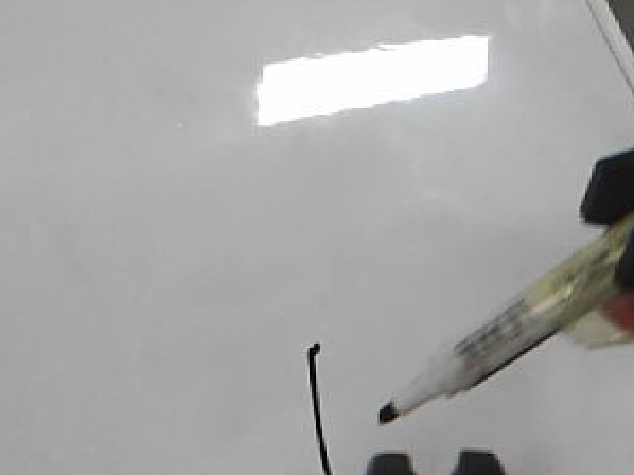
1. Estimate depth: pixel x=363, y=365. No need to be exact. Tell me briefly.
Measured from the camera, pixel x=363, y=365 is 37cm away.
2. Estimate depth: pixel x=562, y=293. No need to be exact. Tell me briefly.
Measured from the camera, pixel x=562, y=293 is 26cm away.
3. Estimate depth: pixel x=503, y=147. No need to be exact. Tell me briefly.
Measured from the camera, pixel x=503, y=147 is 48cm away.
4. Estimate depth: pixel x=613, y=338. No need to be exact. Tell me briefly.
Measured from the camera, pixel x=613, y=338 is 28cm away.
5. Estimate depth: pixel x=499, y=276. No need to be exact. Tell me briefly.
Measured from the camera, pixel x=499, y=276 is 44cm away.
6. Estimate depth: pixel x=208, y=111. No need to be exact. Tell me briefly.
Measured from the camera, pixel x=208, y=111 is 37cm away.
